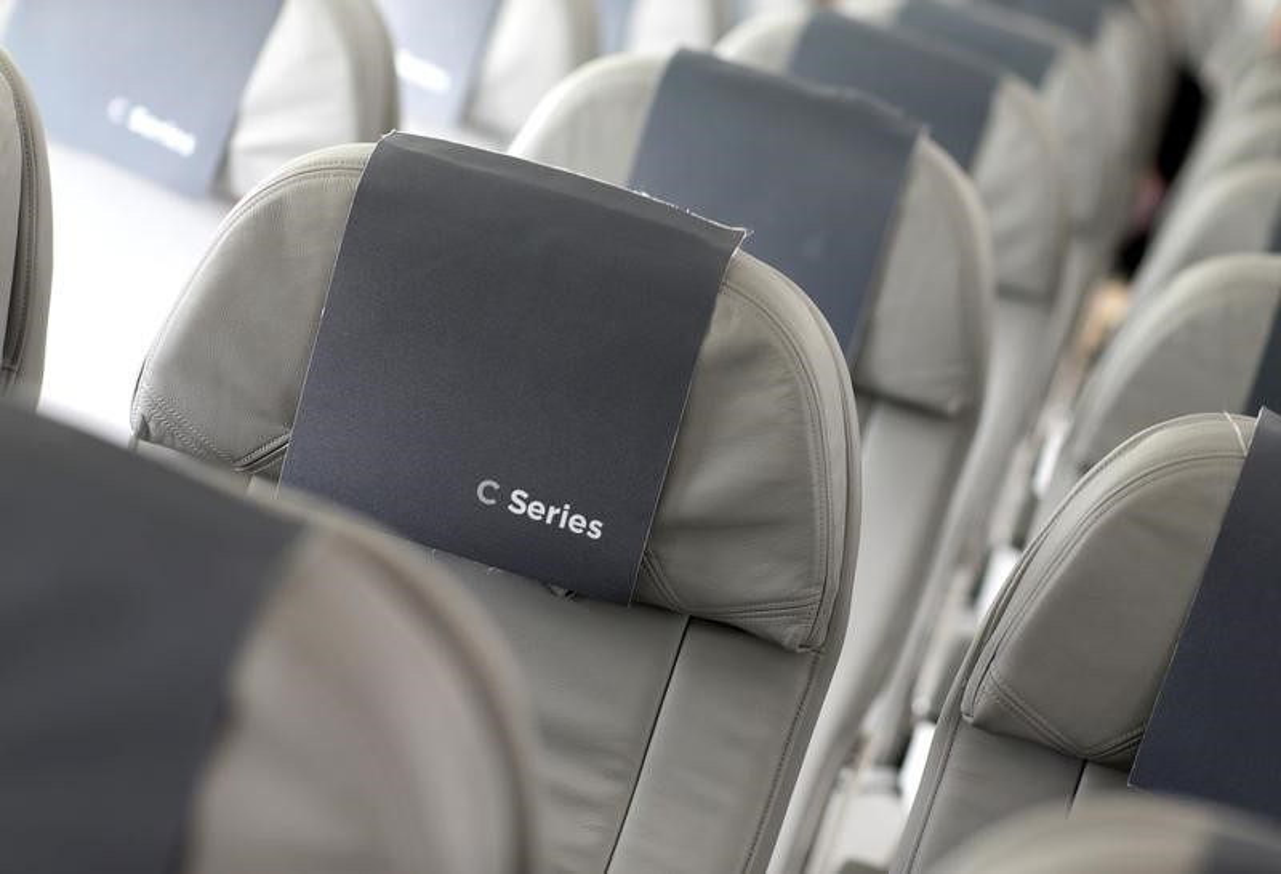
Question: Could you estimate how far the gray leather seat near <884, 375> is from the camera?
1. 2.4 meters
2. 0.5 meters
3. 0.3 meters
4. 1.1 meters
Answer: 1

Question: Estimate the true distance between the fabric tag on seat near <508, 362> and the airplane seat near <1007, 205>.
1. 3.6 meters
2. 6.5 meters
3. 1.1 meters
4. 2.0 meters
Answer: 3

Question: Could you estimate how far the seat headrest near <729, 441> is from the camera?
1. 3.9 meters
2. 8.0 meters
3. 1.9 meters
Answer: 3

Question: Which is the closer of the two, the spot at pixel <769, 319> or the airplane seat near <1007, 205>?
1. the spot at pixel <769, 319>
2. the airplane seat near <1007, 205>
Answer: 1

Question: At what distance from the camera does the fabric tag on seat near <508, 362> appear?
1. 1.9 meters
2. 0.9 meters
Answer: 1

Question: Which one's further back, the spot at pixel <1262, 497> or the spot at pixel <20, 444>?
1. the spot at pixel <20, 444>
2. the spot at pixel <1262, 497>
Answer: 2

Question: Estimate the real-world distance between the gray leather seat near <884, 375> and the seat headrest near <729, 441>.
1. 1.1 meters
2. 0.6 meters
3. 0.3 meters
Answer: 2

